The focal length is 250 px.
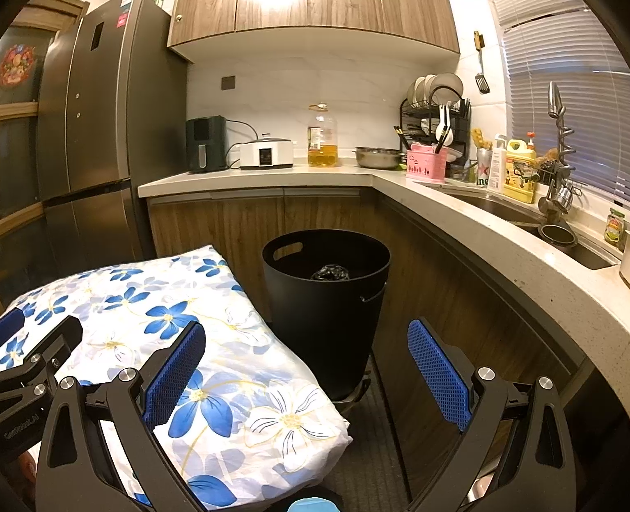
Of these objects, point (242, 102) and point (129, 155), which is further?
point (242, 102)

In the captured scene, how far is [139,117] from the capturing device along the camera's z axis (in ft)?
2.52

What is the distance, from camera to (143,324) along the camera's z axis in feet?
1.05

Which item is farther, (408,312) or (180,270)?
(408,312)

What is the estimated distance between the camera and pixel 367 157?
1.22m

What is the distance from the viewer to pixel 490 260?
28.9cm

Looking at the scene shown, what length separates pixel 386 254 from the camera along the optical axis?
0.44 metres

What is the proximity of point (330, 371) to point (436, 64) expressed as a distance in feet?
5.71

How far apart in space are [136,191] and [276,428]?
3.500ft

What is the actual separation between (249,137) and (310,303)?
128.8 cm

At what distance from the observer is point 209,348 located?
0.30 metres

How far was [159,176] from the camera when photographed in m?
1.03

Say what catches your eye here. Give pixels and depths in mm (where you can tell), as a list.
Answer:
- crumpled dark bag (331, 273): 455 mm
- oil bottle (321, 136): 1156 mm
- black trash bin (326, 303): 350 mm
- sink (589, 257)
- air fryer (205, 143): 1095 mm
- L-shaped counter (474, 213)

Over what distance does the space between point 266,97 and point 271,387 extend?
148.4 centimetres

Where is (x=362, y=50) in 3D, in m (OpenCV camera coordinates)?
(0.294, -1.219, 1.093)

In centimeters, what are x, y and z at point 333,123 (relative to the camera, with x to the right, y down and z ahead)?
(9.7, -67.6, 115.0)

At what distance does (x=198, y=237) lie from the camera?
0.98 metres

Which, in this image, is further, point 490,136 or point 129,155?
point 490,136
